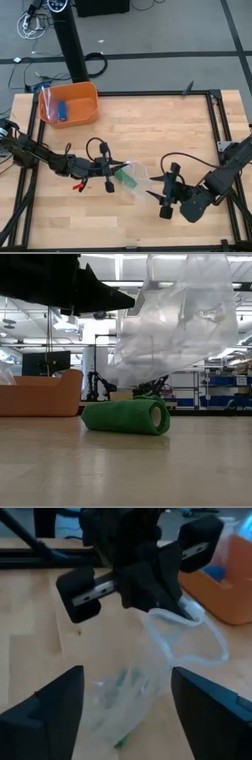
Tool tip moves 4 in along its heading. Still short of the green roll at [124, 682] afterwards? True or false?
true
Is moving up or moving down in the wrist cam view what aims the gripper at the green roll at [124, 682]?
down
